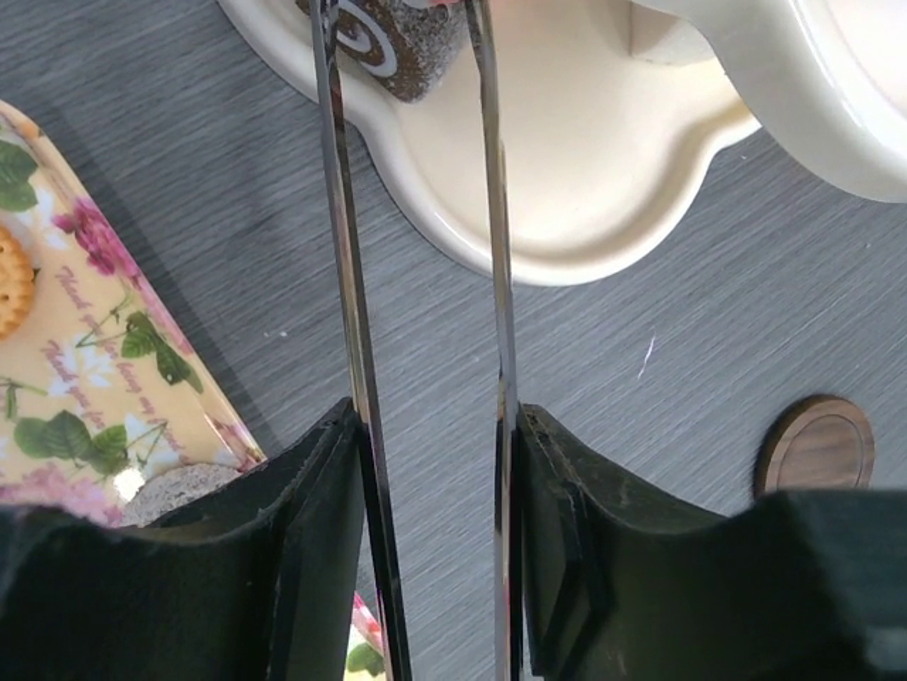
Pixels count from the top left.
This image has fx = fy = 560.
Question: In photo terms, if a rope tied to the white mug at pixel [817, 67] is pulled leftwards, does the white mug at pixel [817, 67] move away from the centre or toward the centre?
Answer: Toward the centre

Question: If one sentence says the wooden coaster at pixel [819, 446] is not left of centre and another says the wooden coaster at pixel [819, 446] is not right of centre, which sentence is wrong, the first or the second?
Answer: The second

